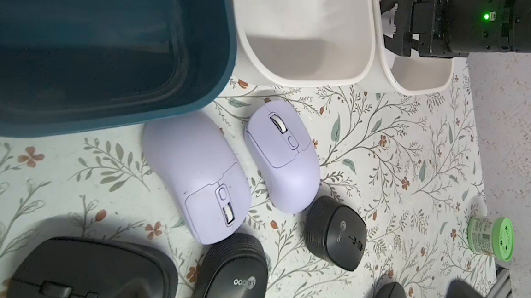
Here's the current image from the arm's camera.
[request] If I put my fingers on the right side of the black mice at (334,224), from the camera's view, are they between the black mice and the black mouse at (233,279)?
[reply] No.
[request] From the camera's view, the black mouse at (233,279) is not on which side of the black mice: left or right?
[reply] Right.
